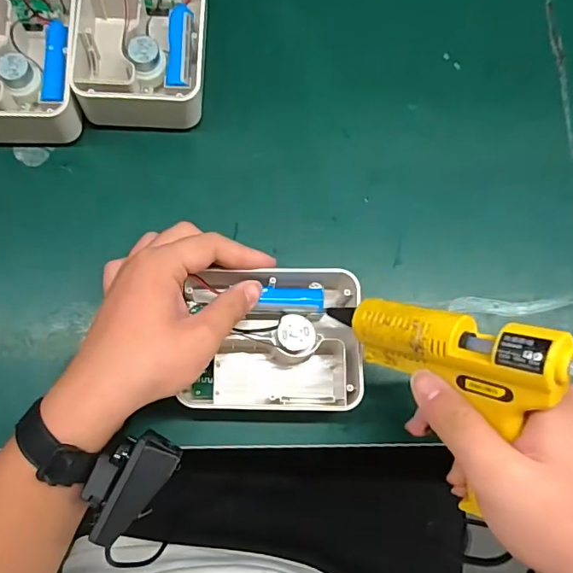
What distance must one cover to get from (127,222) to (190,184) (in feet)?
0.196

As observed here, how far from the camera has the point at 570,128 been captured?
0.448m

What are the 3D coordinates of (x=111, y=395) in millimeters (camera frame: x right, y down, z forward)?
(-102, 63, 262)

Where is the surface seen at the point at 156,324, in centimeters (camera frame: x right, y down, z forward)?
(-7.8, 2.3, 27.7)

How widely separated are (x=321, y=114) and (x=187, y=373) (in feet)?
0.832

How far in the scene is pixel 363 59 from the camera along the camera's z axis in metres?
0.441

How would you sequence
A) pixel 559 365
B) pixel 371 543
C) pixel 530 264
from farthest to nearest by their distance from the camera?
pixel 371 543
pixel 530 264
pixel 559 365

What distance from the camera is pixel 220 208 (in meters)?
0.394

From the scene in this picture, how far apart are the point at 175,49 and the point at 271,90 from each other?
0.085 meters

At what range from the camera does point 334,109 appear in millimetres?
426

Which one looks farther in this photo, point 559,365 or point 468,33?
point 468,33

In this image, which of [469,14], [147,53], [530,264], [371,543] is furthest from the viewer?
[371,543]

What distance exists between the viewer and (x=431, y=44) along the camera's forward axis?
450mm

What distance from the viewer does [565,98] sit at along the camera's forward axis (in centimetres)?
45.1

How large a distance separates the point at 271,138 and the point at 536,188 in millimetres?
219

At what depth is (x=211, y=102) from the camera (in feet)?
1.349

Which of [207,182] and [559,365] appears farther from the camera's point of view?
[207,182]

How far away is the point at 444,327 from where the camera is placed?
0.892 feet

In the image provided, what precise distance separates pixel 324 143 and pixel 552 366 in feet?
0.835

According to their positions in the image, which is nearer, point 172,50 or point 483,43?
point 172,50

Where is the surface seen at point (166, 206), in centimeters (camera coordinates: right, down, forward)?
(-10.0, -6.5, 39.1)

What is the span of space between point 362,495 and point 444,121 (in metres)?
0.419

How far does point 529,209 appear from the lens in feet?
1.398
